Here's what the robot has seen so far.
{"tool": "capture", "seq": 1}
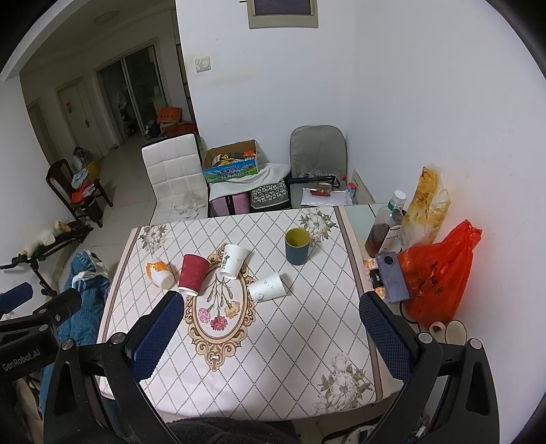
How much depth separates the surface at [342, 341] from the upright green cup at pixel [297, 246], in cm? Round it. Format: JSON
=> {"result_cm": 15}
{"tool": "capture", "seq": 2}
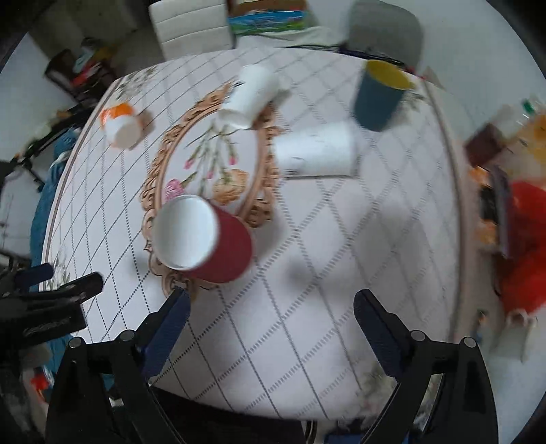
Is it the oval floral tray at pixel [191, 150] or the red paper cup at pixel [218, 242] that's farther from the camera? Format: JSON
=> {"result": "oval floral tray"}
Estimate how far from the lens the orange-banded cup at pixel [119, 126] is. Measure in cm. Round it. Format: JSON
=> {"result_cm": 26}
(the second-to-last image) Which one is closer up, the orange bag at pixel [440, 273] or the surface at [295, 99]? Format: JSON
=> {"result": "orange bag at pixel [440, 273]"}
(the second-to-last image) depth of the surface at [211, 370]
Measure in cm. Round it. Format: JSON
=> {"result_cm": 45}
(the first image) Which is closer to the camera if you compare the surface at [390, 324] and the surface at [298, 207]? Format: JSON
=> {"result": "surface at [390, 324]"}
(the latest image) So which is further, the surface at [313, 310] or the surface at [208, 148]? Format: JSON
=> {"result": "surface at [208, 148]"}
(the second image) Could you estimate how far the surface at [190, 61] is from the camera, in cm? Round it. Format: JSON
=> {"result_cm": 36}
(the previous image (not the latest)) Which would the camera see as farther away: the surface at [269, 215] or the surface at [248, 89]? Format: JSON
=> {"result": "surface at [248, 89]"}
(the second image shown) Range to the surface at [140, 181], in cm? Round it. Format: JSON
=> {"result_cm": 30}
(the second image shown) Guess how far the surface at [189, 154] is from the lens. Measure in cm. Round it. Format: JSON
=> {"result_cm": 30}
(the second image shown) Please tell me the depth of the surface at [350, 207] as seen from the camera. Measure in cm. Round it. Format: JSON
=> {"result_cm": 26}
